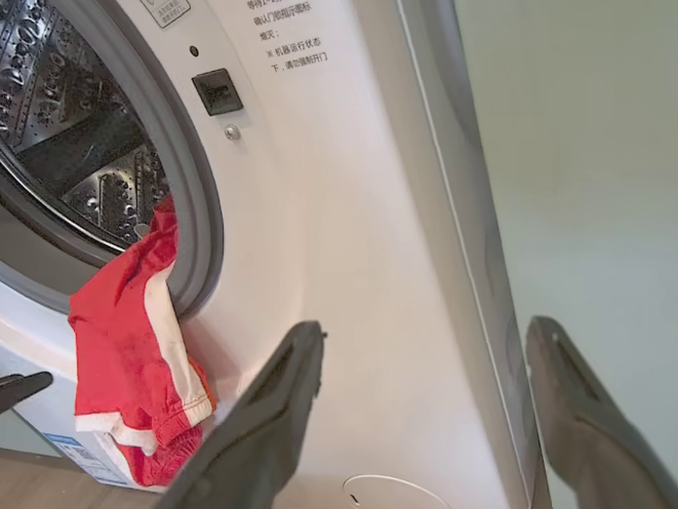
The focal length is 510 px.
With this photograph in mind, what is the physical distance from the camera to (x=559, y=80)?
0.635 ft

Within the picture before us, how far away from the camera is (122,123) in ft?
2.212

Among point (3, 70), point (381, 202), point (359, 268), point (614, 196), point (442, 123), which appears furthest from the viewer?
point (3, 70)

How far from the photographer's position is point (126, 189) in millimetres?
691

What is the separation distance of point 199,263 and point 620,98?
11.50 inches

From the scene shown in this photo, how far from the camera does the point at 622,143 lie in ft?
0.650

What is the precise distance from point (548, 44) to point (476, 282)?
0.139 meters

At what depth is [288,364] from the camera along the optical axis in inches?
3.54

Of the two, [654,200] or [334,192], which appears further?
[334,192]

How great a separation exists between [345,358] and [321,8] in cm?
22.6

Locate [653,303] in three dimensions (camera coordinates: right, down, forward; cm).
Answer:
(16.5, 2.6, 23.8)

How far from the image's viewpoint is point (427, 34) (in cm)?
21.0

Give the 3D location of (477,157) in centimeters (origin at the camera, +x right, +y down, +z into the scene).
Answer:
(6.7, -4.6, 23.3)

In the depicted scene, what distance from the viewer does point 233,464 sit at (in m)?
0.070

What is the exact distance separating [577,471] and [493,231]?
0.197 meters

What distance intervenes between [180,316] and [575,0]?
36.7 cm

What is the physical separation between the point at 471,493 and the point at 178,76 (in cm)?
38.2

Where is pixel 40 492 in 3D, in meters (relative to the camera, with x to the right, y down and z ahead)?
(-0.451, 0.365, 0.829)

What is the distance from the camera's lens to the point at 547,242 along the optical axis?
241mm

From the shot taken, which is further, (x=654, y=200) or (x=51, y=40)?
(x=51, y=40)

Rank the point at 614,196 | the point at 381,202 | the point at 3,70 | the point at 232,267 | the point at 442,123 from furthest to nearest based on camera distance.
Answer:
the point at 3,70, the point at 232,267, the point at 381,202, the point at 442,123, the point at 614,196

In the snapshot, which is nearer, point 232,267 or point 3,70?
point 232,267

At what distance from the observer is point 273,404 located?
0.080 m
